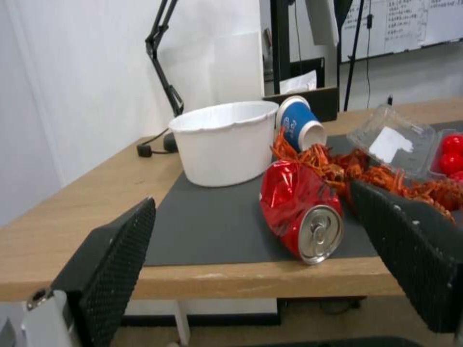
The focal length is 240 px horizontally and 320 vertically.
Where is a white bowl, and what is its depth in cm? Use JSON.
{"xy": [224, 140], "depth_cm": 39.6}
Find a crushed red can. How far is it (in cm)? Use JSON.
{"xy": [312, 228], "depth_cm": 23.9}
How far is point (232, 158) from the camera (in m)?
0.41
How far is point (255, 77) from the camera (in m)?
0.77
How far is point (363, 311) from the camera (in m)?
1.14
